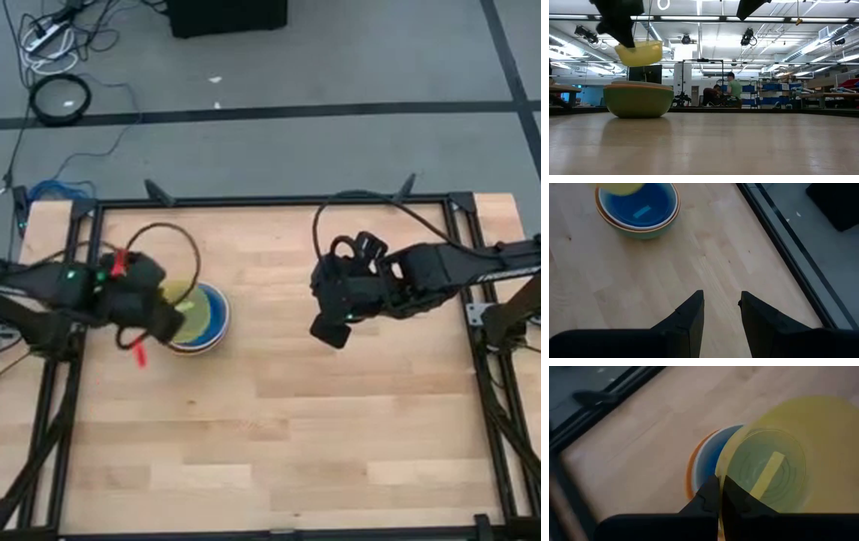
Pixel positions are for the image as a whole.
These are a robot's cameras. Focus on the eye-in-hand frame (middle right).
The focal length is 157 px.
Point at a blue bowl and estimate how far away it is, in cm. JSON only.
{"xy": [641, 204], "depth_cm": 37.8}
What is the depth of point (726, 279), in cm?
41.3
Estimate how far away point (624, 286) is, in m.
0.347
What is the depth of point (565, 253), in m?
0.339
